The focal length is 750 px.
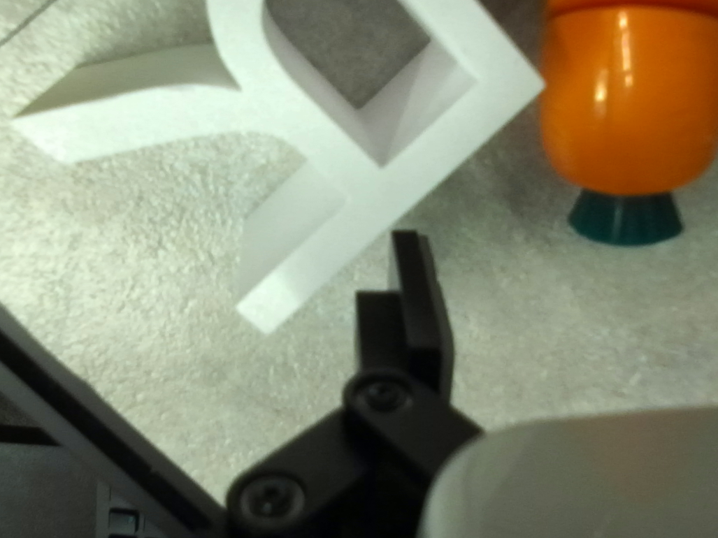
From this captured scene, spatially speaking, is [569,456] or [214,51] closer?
[569,456]

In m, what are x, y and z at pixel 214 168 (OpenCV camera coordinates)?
(-0.031, -0.022, 0.160)

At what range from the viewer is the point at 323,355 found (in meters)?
0.183

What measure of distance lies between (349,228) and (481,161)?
0.052m

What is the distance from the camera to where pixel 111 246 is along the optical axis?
0.165 m

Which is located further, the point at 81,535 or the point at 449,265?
the point at 81,535

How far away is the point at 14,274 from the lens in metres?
0.166

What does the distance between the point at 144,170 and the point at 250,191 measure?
23 mm

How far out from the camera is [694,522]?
0.072 m

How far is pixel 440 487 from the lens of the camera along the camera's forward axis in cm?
8.0

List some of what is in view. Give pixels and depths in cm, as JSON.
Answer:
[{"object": "white letter", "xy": [477, 49], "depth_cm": 11.5}]

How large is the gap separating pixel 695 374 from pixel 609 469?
0.443 feet

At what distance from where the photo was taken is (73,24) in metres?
0.144

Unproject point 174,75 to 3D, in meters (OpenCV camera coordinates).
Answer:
(-0.030, -0.032, 0.120)

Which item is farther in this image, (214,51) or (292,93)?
(214,51)

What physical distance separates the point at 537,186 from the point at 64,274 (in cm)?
10.9

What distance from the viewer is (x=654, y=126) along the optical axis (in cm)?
13.1

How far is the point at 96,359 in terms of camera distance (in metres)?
0.177
